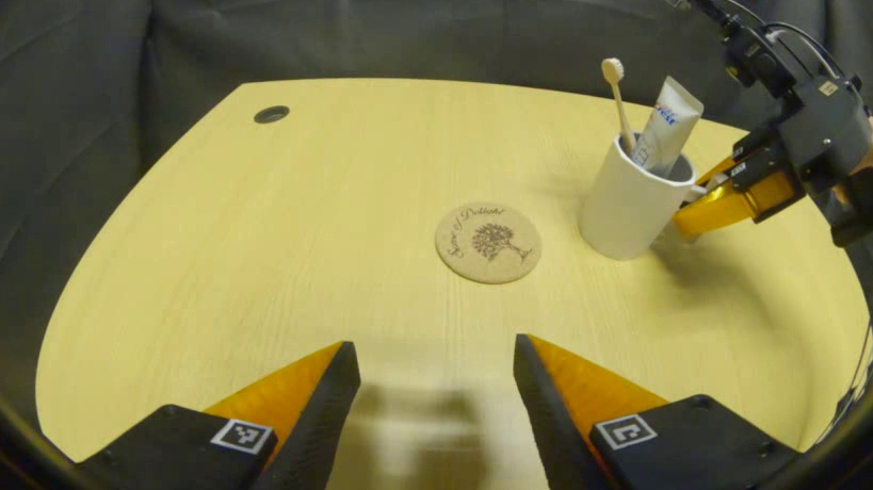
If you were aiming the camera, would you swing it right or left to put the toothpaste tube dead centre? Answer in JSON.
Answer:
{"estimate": "right"}
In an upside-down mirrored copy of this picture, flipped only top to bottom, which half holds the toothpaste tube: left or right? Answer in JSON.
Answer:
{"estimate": "right"}
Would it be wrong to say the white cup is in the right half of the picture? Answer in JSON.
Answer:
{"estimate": "no"}
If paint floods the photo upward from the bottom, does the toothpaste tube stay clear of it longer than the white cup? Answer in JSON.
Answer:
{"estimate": "yes"}
